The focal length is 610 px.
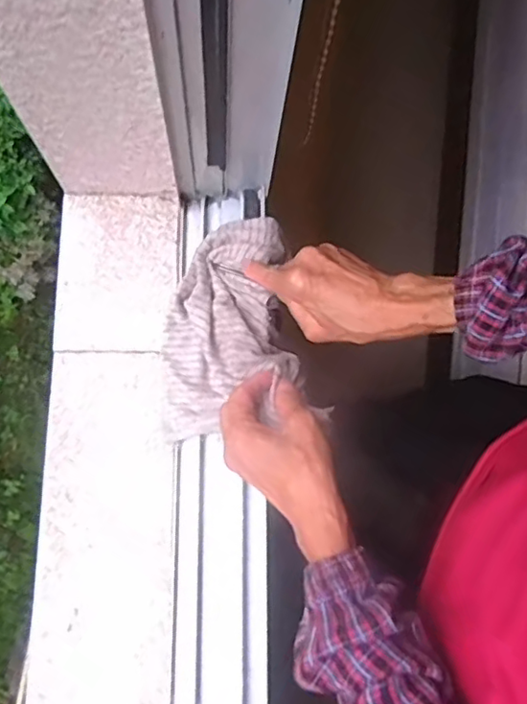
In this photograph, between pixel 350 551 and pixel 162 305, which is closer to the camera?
pixel 350 551

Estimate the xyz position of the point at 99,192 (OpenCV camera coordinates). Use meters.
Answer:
(-0.161, -0.157, 0.577)

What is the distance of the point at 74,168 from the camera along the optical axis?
532mm

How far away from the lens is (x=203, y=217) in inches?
22.32

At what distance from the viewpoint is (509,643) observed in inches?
13.78

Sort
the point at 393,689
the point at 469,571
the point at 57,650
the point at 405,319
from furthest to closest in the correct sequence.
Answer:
the point at 57,650, the point at 405,319, the point at 469,571, the point at 393,689

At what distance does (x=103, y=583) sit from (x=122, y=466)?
0.323 feet

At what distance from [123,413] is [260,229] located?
208mm

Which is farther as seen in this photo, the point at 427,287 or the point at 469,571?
the point at 427,287

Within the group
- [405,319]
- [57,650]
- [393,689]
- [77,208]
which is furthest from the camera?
[77,208]

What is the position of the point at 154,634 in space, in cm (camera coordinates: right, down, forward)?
(-9.3, 23.8, 52.8)

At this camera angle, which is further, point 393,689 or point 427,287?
point 427,287

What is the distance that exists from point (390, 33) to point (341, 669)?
3.823 ft

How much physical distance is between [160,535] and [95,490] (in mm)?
71

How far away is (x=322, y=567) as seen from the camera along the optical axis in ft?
1.263

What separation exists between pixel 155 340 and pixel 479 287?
0.291 metres

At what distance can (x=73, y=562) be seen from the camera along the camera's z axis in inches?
20.98

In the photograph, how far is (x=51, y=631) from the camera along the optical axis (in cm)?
52.7

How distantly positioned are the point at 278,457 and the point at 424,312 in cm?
14.4

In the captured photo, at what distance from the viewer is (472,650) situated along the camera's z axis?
37.6 cm

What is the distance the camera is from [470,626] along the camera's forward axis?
1.260 feet

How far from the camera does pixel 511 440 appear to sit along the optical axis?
0.452 m

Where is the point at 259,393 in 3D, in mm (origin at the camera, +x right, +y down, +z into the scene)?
(-4, 31, 472)
